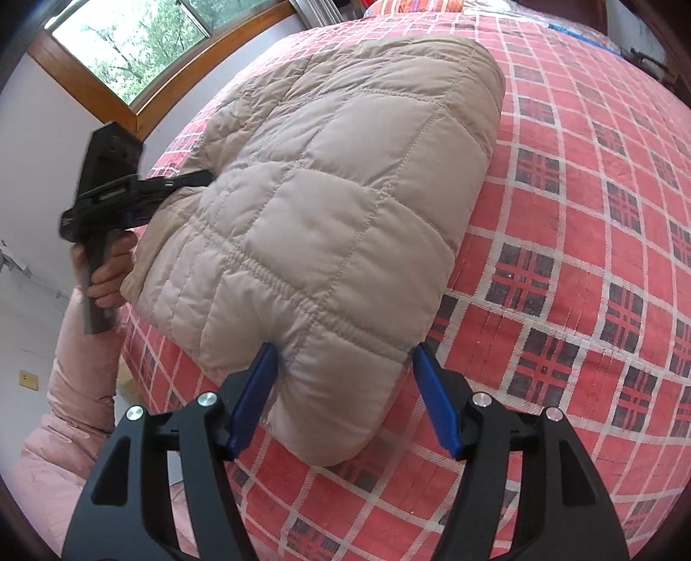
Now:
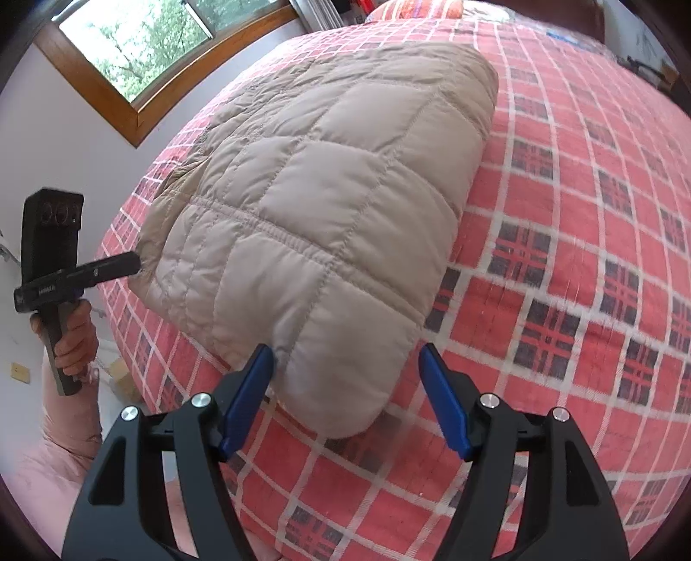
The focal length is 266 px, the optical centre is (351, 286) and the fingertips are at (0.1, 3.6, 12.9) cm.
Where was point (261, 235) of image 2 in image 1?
[247, 274]
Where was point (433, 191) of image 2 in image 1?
[428, 229]
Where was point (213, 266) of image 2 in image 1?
[200, 298]
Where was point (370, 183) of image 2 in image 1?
[359, 224]
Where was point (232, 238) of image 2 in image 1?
[218, 272]
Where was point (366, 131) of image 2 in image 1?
[358, 159]
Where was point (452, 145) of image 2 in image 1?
[453, 173]
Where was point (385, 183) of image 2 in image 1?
[375, 224]
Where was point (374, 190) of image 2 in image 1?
[363, 233]
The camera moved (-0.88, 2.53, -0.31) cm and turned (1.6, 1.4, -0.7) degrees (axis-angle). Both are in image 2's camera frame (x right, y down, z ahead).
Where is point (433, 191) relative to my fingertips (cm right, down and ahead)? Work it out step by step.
In image 1: (428, 229)
Lens distortion: too large to triangulate
Depth ≈ 12.2 cm
Right of the camera ≈ 4.1 cm
Down from the camera ≈ -4.7 cm
From the fingertips = (right, down, depth) - fingertips = (4.1, -4.7, 12.2) - (0.1, 3.6, 12.9) = (4.0, -8.3, -0.7) cm
Is that point where the fingertips would close? no
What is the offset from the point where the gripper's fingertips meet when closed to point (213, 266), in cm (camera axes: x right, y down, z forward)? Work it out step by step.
In image 1: (200, 298)
Lens distortion: too large to triangulate
Depth ≈ 13.7 cm
Right of the camera ≈ -7.9 cm
Down from the camera ≈ -1.1 cm
From the fingertips = (right, down, depth) - fingertips = (-7.9, -1.1, 13.7) - (0.1, 3.6, 12.9) = (-8.0, -4.7, 0.8) cm
Is that point where the fingertips would close? no
